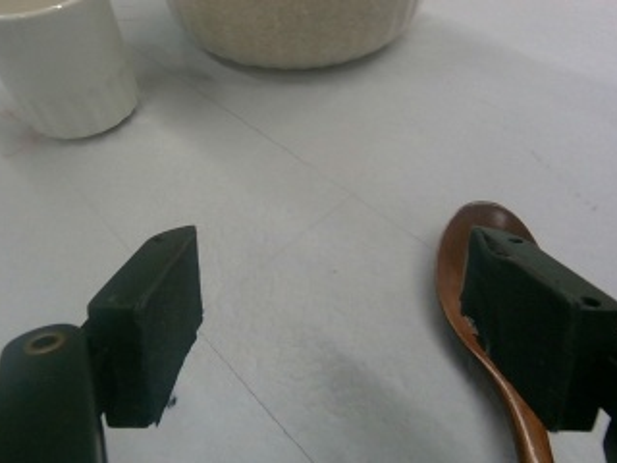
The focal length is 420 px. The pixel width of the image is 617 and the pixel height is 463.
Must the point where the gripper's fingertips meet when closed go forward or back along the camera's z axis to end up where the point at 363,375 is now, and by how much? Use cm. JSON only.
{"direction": "forward", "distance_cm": 3.3}

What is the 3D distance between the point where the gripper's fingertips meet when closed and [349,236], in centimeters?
7.2

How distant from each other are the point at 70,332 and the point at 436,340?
124 mm

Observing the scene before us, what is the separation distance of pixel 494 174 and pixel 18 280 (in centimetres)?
21.9

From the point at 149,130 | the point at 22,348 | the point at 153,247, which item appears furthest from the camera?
the point at 149,130

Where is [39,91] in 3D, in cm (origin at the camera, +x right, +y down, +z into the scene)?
(-12.8, -6.7, 19.4)

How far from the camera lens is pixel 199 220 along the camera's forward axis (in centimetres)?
18.8

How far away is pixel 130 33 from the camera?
0.302 m

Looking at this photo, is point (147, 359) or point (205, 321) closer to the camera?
point (147, 359)

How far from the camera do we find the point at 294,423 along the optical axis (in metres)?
0.136

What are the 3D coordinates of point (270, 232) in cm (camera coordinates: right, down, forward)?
(-1.7, 0.0, 18.4)

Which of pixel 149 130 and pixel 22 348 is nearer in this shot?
pixel 22 348

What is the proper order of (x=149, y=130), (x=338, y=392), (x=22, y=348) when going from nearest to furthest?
(x=22, y=348)
(x=338, y=392)
(x=149, y=130)

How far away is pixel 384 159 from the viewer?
213 mm

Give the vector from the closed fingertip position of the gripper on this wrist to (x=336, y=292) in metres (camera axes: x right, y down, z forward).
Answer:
(0.006, 0.018, 0.053)

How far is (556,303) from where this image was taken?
0.233ft

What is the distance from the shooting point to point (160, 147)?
0.721ft

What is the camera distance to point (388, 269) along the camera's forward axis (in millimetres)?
172

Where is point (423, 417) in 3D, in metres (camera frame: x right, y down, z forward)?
(0.037, 0.061, 0.138)

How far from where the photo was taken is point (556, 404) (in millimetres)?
72

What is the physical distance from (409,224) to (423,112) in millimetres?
83

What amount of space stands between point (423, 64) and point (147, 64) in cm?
18.0

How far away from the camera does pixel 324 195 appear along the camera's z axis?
0.198m

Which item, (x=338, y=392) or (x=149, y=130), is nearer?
(x=338, y=392)

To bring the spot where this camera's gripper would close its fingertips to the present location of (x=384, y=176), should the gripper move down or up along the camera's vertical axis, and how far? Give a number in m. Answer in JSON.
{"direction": "up", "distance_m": 0.033}

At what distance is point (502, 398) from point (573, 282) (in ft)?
0.248

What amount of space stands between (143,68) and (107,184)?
109mm
